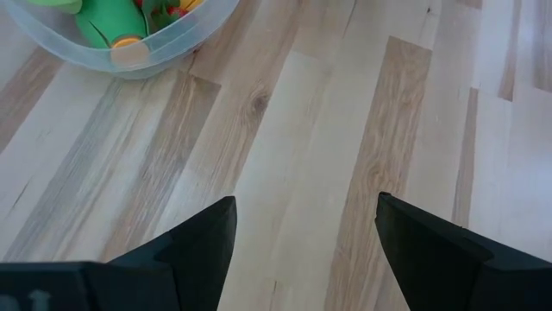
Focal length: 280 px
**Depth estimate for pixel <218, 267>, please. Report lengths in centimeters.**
8.5cm

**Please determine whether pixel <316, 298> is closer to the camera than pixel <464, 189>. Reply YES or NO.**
YES

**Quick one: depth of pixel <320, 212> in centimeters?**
22.3cm

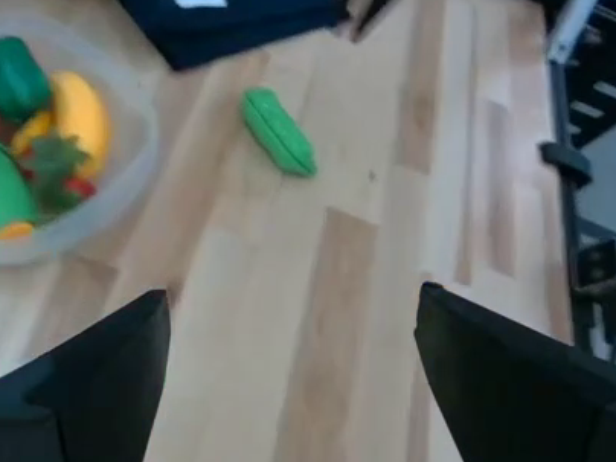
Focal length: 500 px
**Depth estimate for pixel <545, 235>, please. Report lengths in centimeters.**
49.3cm

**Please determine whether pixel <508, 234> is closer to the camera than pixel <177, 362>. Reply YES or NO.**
NO

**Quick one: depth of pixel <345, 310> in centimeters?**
37.6cm

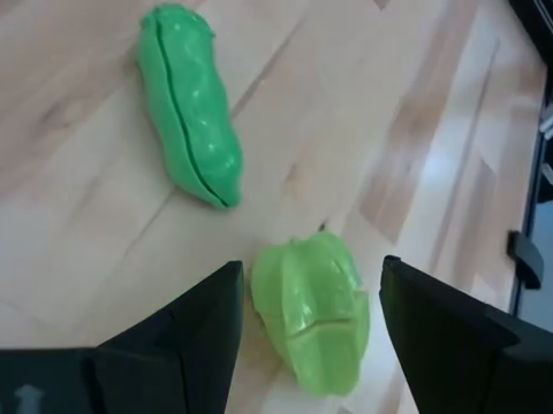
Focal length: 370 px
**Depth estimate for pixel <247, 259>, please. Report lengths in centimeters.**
17.7cm

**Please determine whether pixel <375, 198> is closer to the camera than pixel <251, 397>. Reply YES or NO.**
NO

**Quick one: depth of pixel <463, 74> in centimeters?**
33.6cm

